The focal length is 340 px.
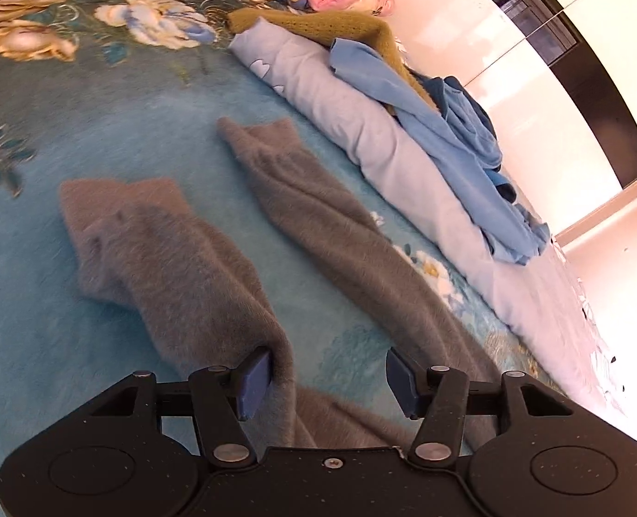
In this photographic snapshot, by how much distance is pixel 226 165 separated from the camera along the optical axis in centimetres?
29.9

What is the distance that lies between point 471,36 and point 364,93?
1376 mm

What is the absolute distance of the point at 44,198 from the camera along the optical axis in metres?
0.168

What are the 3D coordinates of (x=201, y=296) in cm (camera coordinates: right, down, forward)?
(-5.4, 1.7, 15.3)

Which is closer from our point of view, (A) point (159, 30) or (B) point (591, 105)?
(A) point (159, 30)

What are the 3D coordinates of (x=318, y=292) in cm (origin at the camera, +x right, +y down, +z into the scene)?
(0.0, 2.9, 28.9)

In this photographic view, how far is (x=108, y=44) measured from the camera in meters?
0.275

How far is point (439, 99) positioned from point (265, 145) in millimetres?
376

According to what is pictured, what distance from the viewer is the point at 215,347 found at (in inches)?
5.91

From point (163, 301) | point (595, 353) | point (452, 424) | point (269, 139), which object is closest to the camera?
point (452, 424)

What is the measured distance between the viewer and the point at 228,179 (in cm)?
29.1

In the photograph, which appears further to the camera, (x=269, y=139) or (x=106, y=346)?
(x=269, y=139)

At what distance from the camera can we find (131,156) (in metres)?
0.233

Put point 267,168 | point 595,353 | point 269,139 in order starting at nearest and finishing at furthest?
1. point 267,168
2. point 269,139
3. point 595,353

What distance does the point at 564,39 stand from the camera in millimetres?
2738

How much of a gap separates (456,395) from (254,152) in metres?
0.268

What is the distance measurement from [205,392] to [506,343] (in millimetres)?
514

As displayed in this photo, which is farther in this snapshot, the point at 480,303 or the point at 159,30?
the point at 480,303

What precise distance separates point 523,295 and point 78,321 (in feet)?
1.929

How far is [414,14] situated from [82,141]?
1.677m

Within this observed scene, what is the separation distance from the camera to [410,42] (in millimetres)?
1409

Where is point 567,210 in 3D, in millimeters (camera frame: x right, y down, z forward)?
(1433, -289, 1605)

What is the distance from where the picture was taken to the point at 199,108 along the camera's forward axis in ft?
1.033
